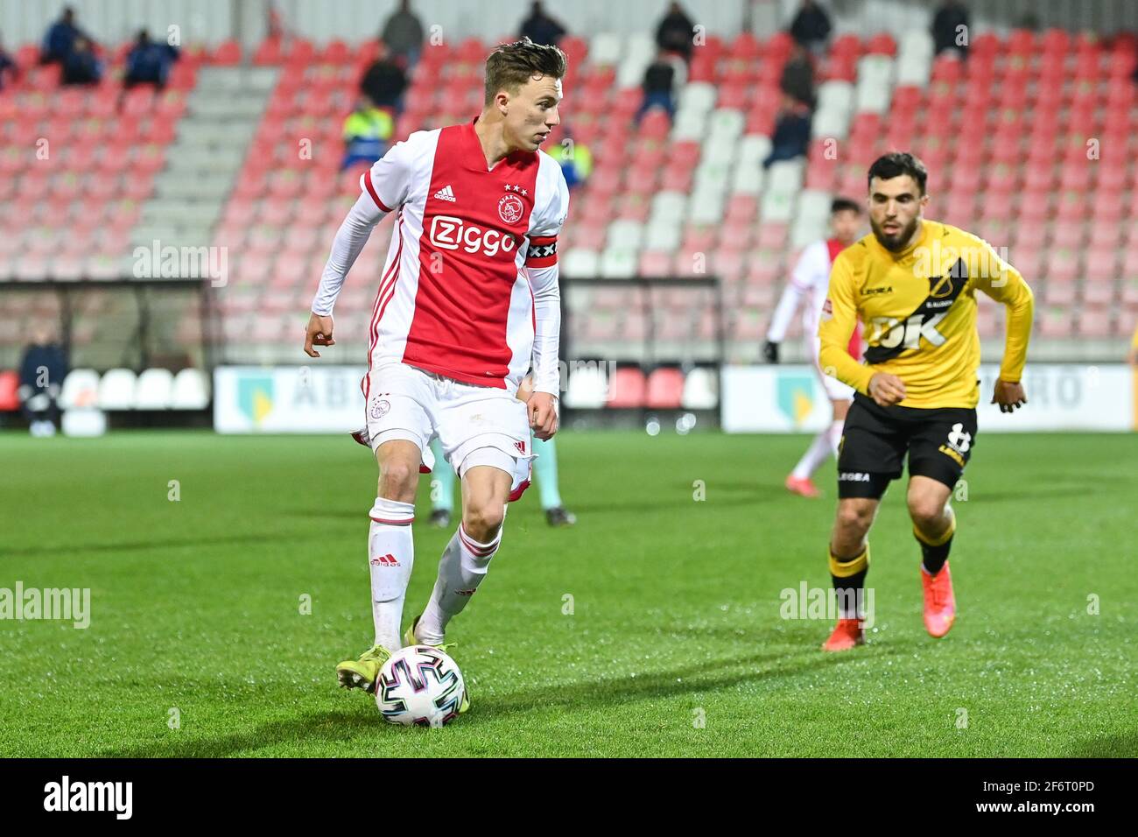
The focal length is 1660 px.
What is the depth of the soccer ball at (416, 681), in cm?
468.4
